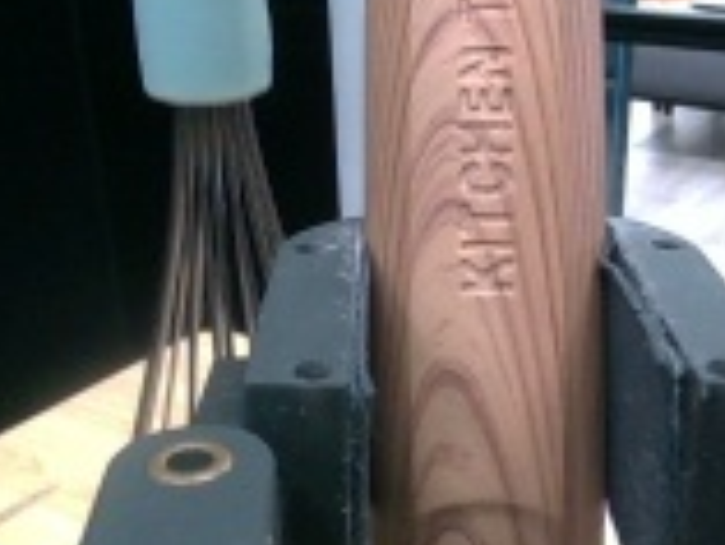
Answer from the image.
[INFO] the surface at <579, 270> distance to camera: 9.3 centimeters.
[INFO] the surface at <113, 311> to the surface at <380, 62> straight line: 142.1 centimeters.
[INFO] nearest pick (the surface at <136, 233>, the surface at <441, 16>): The surface at <441, 16>.
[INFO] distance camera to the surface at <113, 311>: 146.9 centimeters.
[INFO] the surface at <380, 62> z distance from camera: 9.6 centimeters.
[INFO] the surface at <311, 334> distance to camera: 8.3 centimeters.
